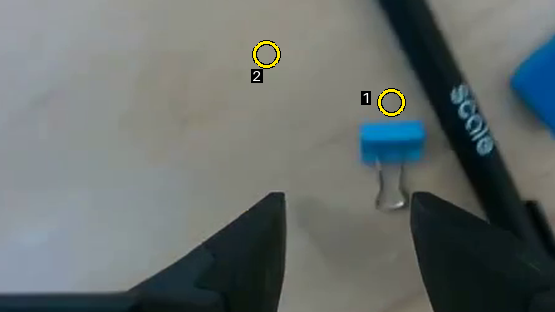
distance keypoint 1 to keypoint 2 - 3 cm
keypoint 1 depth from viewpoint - 10 cm
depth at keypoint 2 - 10 cm
